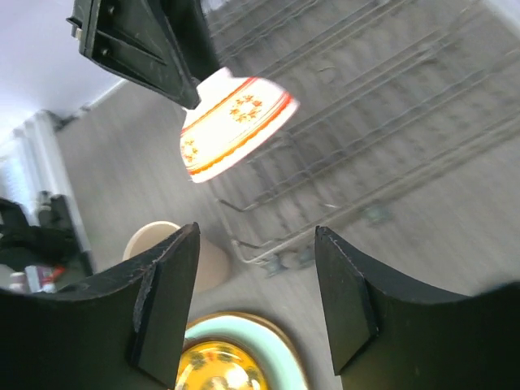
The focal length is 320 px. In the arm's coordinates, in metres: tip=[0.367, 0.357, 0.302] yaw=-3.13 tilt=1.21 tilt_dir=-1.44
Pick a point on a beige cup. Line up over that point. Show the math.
Beige cup: at (214, 260)
Where the gripper would land: (327, 274)
Gap right in the picture ≈ -0.137 m
Gap up in the picture ≈ 0.018 m
Picture right, in the arm's axes = (cos(yaw), sin(yaw)) = (cos(-3.13), sin(-3.13)) = (-1.000, -0.012)
Picture up, in the arm's axes = (-sin(yaw), cos(yaw)) = (0.012, -1.000)
Move = gap right × picture right + gap up × picture up = -0.137 × (-1.000, -0.012) + 0.018 × (0.012, -1.000) = (0.137, -0.016) m
New position = tip + move = (0.367, 0.357) + (0.137, -0.016) = (0.504, 0.341) m
Distance to move = √(0.137² + (-0.016)²) = 0.138 m
Lined up before moving (within 0.02 m)? 0.138 ≥ 0.02, so no
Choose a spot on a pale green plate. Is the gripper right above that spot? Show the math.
Pale green plate: at (252, 331)
Where the gripper would land: (327, 274)
Gap right in the picture ≈ -0.090 m
Gap up in the picture ≈ -0.067 m
Picture right, in the arm's axes = (cos(yaw), sin(yaw)) = (cos(-3.13), sin(-3.13)) = (-1.000, -0.012)
Picture up, in the arm's axes = (-sin(yaw), cos(yaw)) = (0.012, -1.000)
Move = gap right × picture right + gap up × picture up = -0.090 × (-1.000, -0.012) + (-0.067) × (0.012, -1.000) = (0.089, 0.068) m
New position = tip + move = (0.367, 0.357) + (0.089, 0.068) = (0.456, 0.425) m
Distance to move = √(0.089² + 0.068²) = 0.112 m
Lined up (within 0.02 m)? 0.112 ≥ 0.02, so no
